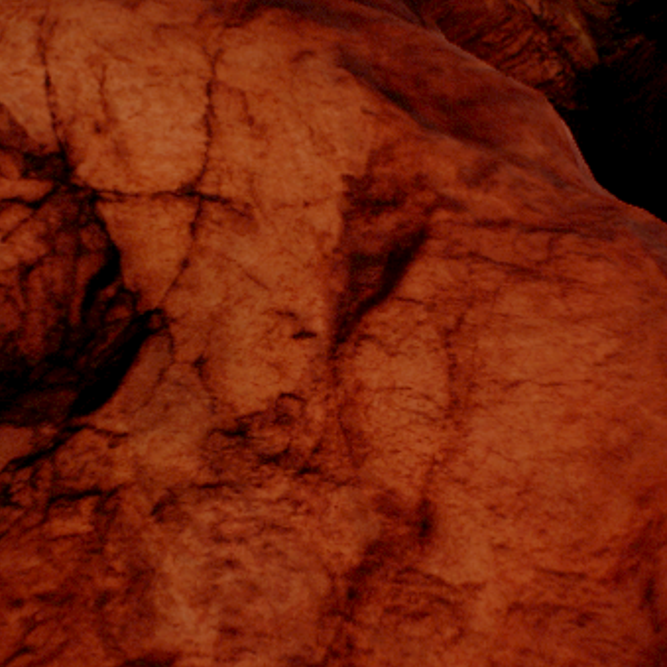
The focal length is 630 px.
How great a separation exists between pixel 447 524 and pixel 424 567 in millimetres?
480

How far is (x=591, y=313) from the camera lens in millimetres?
7654

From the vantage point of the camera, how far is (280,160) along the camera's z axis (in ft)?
26.2

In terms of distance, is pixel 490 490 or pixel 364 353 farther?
pixel 364 353

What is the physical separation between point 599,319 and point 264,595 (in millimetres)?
5045

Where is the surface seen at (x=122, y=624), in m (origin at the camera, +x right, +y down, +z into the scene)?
(-1.82, 2.54, 5.20)

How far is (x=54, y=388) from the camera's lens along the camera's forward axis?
7.01m

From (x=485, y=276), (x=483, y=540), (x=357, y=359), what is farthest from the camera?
(x=485, y=276)

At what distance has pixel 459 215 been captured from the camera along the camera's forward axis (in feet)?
26.2

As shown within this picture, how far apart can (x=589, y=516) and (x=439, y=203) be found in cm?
405

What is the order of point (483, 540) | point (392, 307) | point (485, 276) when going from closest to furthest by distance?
point (483, 540), point (392, 307), point (485, 276)

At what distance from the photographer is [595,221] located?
8.74m

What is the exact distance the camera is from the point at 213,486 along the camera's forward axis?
5.83 meters

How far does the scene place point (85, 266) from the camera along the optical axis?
7566 millimetres

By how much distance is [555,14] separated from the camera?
22296mm

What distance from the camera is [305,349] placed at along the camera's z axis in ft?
22.0

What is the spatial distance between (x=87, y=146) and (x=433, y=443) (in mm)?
5455

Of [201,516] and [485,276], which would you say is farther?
[485,276]

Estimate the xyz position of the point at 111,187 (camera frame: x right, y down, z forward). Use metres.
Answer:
(-2.67, -1.71, 7.76)

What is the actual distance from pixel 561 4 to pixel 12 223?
69.2 feet

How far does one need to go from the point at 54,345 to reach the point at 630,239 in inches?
294

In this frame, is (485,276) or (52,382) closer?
(52,382)

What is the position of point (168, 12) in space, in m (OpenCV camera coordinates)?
(-2.19, -4.19, 8.80)
